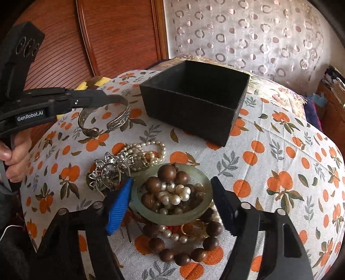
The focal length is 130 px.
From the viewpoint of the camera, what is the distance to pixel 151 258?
0.087m

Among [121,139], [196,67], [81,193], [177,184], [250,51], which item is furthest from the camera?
[250,51]

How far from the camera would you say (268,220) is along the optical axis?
5.6cm

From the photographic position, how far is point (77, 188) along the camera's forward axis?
135mm

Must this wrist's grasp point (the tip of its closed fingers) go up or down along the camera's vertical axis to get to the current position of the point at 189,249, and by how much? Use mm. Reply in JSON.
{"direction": "down", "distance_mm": 56}

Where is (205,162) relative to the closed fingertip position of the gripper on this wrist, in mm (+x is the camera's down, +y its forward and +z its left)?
(-18, 17, -36)

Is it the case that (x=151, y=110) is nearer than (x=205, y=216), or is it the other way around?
(x=205, y=216)

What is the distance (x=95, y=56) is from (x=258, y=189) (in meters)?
0.985

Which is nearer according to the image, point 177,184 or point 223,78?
point 177,184

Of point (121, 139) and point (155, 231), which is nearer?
point (155, 231)

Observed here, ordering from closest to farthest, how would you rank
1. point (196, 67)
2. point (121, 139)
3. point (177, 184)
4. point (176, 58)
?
point (177, 184) < point (121, 139) < point (196, 67) < point (176, 58)

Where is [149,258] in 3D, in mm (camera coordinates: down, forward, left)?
(102, 87, 21)

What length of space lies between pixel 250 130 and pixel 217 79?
107mm

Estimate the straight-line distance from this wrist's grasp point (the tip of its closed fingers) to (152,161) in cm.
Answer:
3.3

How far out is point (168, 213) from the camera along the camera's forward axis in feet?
0.297

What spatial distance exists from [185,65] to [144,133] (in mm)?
156

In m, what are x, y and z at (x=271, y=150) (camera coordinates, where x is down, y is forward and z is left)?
(0.007, 0.144, -0.136)

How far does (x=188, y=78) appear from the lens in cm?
23.6

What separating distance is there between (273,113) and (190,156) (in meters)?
0.184

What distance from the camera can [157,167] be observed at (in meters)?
0.128

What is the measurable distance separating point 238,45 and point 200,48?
590mm

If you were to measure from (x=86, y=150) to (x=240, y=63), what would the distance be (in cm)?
207.1

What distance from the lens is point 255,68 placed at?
1374mm

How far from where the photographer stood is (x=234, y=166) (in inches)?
5.44

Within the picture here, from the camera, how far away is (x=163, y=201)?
0.091 m

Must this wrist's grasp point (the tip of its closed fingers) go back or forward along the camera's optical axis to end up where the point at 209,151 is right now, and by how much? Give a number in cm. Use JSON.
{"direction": "forward", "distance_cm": 2.5}

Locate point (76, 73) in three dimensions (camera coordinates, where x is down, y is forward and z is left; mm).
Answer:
(-450, 581, 599)
